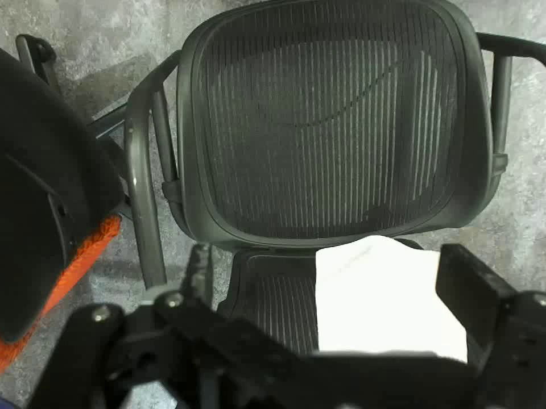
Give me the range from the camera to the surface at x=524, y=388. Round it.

8 cm

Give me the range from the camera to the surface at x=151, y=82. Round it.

60 cm

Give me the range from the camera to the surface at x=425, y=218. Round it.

78 cm

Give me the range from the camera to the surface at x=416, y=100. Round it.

71 cm

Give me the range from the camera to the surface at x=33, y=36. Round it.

110 cm

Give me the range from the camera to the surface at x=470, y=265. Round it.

14 cm

